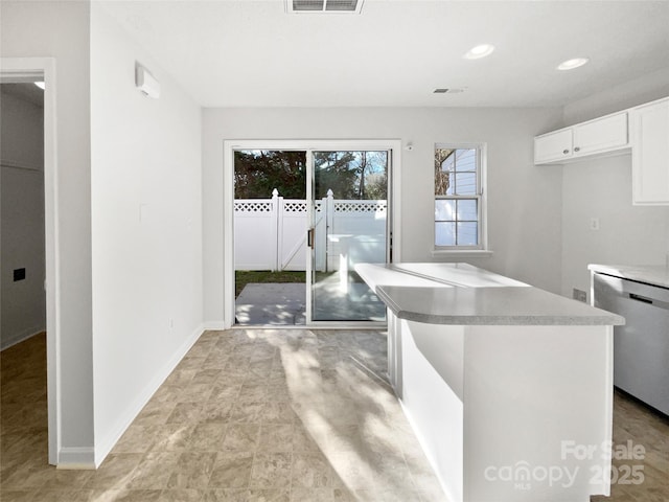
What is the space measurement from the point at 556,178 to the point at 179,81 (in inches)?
156

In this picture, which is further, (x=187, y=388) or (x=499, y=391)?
(x=187, y=388)

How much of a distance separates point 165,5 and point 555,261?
14.0ft

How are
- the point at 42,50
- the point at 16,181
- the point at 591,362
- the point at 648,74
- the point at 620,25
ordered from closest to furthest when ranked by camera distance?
the point at 591,362 < the point at 42,50 < the point at 620,25 < the point at 648,74 < the point at 16,181

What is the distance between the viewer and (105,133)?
209 centimetres

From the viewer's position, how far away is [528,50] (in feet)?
9.05

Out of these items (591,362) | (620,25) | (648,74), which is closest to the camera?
(591,362)

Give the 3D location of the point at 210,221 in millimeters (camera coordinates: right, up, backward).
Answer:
(-1375, 331, -4211)

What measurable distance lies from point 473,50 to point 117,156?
2503 millimetres

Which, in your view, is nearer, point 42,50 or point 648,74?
point 42,50

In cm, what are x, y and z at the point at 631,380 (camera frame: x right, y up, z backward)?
(206, -90, -263)

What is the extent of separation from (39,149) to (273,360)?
11.4 feet

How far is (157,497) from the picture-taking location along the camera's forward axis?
1.75 meters

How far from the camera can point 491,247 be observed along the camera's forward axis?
13.8 ft

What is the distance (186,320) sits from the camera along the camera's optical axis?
3.66 meters

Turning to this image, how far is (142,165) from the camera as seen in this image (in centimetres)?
261

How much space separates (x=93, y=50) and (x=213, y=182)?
2.24 metres

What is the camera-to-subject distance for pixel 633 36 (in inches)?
101

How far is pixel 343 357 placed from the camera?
11.5ft

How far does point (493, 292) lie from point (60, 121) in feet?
7.75

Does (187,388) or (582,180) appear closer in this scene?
(187,388)

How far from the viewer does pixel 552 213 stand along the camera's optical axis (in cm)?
420

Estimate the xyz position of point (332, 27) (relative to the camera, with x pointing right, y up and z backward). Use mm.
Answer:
(-10, 1419, -2412)
